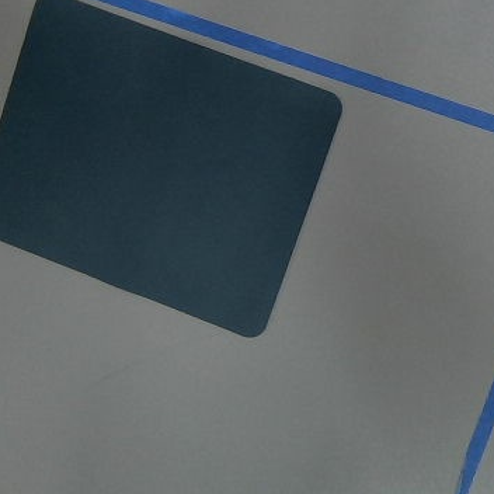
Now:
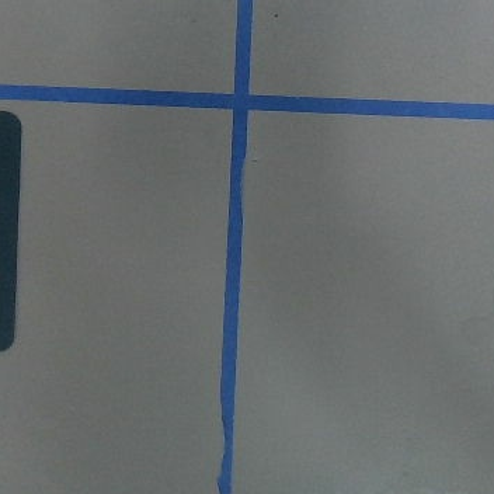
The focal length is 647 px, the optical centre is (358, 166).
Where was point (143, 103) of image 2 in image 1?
[482, 125]
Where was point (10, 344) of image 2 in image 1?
[259, 333]
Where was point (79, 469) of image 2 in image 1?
[292, 477]
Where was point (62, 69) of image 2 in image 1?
[404, 64]
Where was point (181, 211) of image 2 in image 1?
[486, 249]
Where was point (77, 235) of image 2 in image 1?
[367, 241]
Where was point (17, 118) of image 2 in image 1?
[339, 101]
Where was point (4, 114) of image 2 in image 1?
[326, 93]
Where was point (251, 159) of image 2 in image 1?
out of view
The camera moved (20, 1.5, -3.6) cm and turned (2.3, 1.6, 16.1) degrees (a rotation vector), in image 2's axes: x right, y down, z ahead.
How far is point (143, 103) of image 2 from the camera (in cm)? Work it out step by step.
Match in image 1: (482, 125)
Lens distortion: small
Corrected for the turn = (482, 125) rotated by (-2.3, -1.6, -16.1) degrees = (451, 121)
Parallax in x = 451 − 143 = 308 px
Pixels from centre = 451 − 358 = 93 px
Depth = (focal length × move right − pixels from centre × move ahead) ÷ parallax = (647 × 20 − 93 × (-3.6)) ÷ 308 = (12940 − (-334.8)) ÷ 308 = 13274.8 ÷ 308 = 43.1 cm
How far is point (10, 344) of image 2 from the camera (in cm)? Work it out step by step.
Match in image 1: (259, 333)
Lens distortion: small
Corrected for the turn = (259, 333) rotated by (-2.3, -1.6, -16.1) degrees = (294, 385)
Parallax in x = 294 − 10 = 284 px
Pixels from centre = 294 − 358 = -64 px
Depth = (focal length × move right − pixels from centre × move ahead) ÷ parallax = (647 × 20 − (-64) × (-3.6)) ÷ 284 = (12940 − 230.4) ÷ 284 = 12709.6 ÷ 284 = 44.8 cm
